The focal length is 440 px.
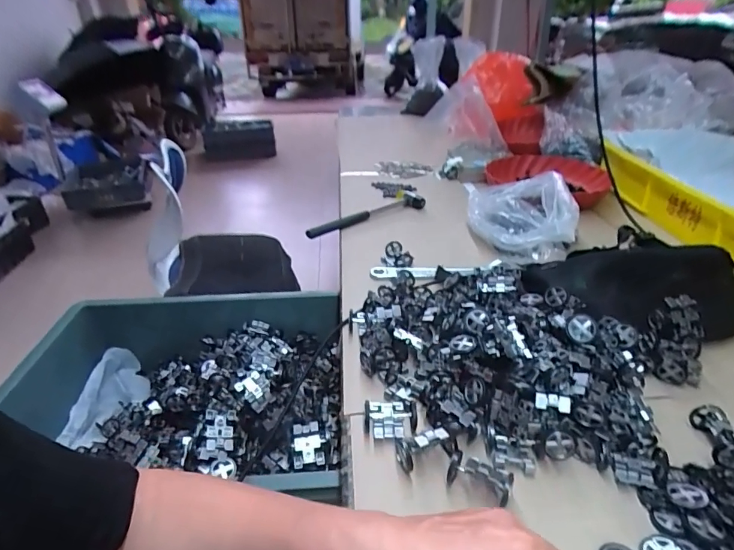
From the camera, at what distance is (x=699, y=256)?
55.0 cm

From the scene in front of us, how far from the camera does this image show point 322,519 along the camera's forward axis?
0.268 meters

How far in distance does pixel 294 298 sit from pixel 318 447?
0.956ft

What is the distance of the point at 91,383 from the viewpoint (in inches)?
27.05

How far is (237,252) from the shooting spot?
1150 mm

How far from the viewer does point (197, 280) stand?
3.741 ft

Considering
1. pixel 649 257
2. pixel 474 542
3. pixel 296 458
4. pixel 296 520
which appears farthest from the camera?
pixel 649 257

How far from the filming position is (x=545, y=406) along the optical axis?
0.388 metres

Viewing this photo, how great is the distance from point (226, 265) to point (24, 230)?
1690 mm

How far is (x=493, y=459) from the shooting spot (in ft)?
1.235

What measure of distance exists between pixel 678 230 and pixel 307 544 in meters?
0.773

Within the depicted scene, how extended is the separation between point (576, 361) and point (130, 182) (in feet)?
8.999

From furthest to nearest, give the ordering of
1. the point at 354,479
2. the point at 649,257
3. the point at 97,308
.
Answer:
1. the point at 97,308
2. the point at 649,257
3. the point at 354,479

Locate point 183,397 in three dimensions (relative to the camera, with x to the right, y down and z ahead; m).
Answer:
(-0.231, 0.154, 0.555)

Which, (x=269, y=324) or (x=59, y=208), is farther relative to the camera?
(x=59, y=208)

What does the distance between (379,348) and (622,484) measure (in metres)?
0.239

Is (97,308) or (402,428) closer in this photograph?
(402,428)

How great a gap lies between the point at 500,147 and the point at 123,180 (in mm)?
2304

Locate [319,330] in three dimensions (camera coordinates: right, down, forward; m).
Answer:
(-0.080, 0.093, 0.739)

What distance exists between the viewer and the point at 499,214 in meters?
0.692

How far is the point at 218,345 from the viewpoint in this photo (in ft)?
2.372

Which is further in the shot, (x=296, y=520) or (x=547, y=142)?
(x=547, y=142)

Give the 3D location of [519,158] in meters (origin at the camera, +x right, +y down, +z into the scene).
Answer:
(0.333, -0.255, 0.964)
